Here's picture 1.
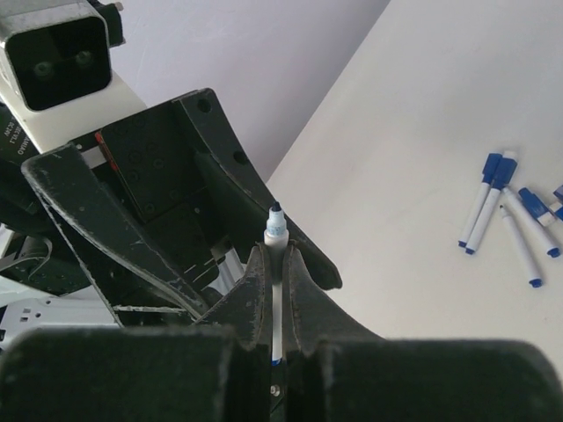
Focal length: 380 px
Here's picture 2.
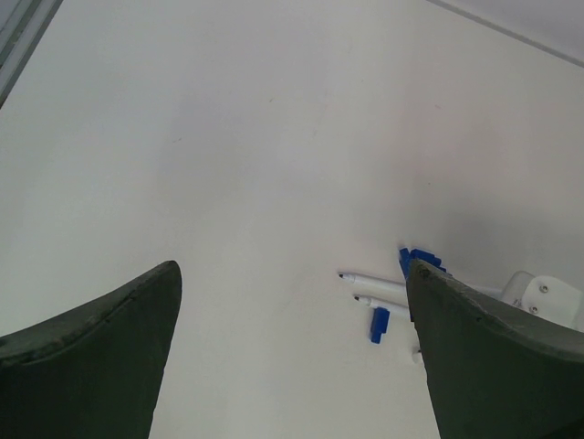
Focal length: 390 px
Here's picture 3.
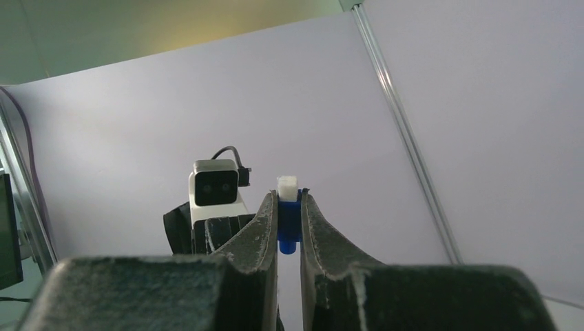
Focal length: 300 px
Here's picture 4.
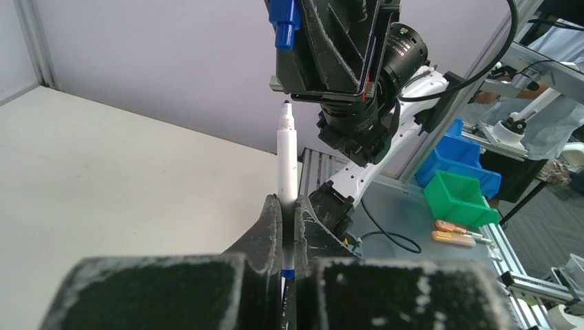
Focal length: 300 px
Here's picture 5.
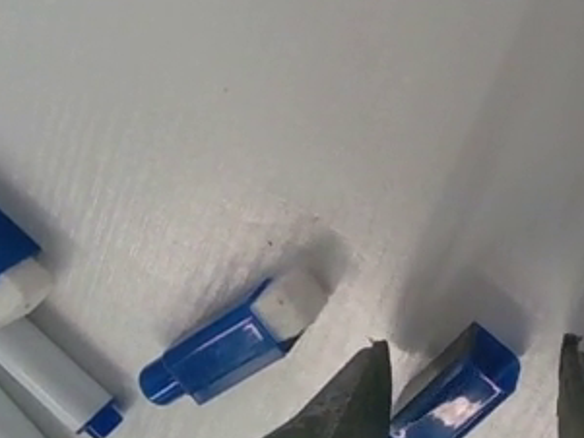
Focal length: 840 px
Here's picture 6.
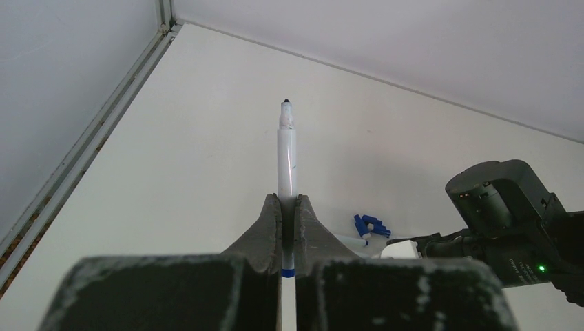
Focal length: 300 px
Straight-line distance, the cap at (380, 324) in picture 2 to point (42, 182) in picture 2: 34.3 centimeters.
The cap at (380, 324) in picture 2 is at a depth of 38.6 centimeters.
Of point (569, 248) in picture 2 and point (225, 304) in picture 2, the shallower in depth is point (225, 304) in picture 2.
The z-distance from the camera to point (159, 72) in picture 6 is 57.2 centimeters.
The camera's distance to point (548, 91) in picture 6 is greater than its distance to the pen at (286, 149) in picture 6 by 58.3 centimeters.
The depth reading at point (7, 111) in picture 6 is 35.0 centimeters.
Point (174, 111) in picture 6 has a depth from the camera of 52.8 centimeters.
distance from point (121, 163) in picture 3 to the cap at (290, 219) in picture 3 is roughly 76.8 centimeters
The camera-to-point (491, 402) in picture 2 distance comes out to 8.4 centimeters.
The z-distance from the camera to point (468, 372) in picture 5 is 14.3 centimeters.
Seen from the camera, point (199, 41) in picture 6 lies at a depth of 65.1 centimeters.
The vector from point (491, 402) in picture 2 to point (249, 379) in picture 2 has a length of 29.6 centimeters.
